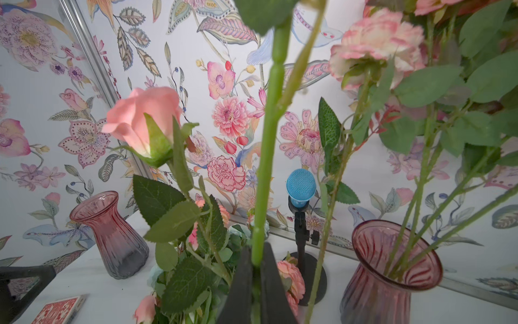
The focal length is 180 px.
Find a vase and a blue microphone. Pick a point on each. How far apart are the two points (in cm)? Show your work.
Vase: at (123, 246), depth ≈ 48.0 cm
Blue microphone: at (301, 185), depth ≈ 28.2 cm
Gap across the image ≈ 45.8 cm
Depth gap = 48.0 - 28.2 = 19.8 cm
Distance = sqrt(gap across the image^2 + depth gap^2) = sqrt(45.8^2 + 19.8^2) = 49.9 cm
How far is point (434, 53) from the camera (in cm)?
21.3
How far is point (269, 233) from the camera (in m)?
0.56
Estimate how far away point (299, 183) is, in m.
0.28
